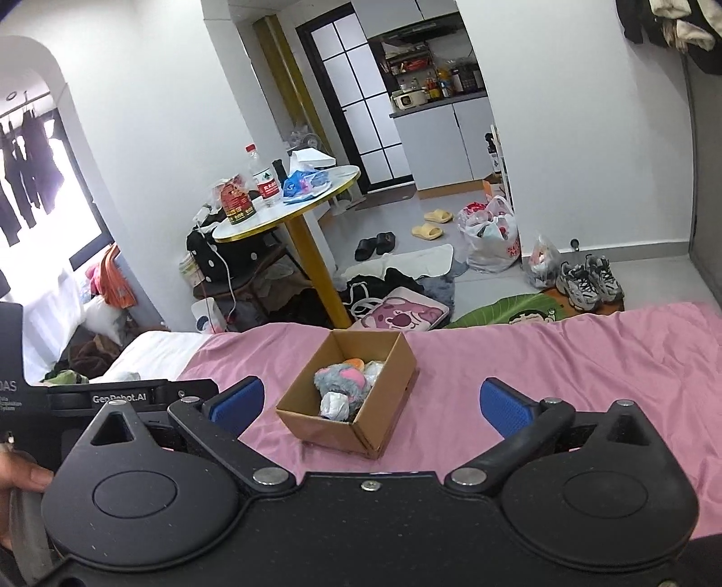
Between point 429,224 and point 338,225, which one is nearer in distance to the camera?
point 429,224

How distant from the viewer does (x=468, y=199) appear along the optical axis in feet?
7.74

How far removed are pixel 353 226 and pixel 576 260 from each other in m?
1.86

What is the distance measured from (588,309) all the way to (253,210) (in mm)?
1254

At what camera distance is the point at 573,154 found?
43.27 inches

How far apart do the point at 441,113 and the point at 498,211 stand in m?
1.17

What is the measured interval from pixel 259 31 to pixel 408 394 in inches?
139.12

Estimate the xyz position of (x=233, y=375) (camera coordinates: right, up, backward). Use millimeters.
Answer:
(-342, -188, -771)

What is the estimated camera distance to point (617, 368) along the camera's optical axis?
0.41 metres

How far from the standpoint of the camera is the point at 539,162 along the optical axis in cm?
118.9

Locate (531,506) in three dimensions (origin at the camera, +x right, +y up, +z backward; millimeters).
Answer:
(27, -35, -45)

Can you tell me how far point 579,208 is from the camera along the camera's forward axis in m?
1.22

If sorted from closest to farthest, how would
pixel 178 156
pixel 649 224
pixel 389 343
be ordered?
pixel 389 343 → pixel 649 224 → pixel 178 156

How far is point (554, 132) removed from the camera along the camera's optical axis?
1.08 meters

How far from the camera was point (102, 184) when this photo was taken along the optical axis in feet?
3.87

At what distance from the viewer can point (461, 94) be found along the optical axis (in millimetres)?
2219

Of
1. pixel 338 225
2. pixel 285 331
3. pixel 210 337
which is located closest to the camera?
pixel 285 331

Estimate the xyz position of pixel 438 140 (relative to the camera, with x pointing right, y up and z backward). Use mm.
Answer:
(510, 1207, -2329)

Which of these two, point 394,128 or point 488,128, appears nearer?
point 488,128

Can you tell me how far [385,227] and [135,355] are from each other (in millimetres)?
1881

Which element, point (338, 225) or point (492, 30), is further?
point (338, 225)

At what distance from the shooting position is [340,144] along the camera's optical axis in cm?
308.3

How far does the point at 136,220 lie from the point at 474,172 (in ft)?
7.55
